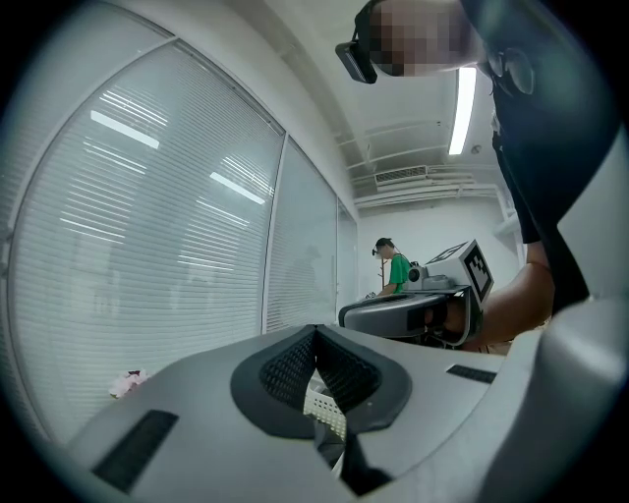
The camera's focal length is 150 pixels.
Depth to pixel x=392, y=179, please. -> about 241 centimeters
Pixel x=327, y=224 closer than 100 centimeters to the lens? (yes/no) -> no
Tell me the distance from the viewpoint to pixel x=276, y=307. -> about 87 centimeters
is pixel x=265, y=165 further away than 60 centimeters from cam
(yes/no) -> yes
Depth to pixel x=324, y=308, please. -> about 141 centimeters
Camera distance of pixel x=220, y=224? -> about 60 centimeters
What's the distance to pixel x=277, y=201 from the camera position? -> about 94 centimeters
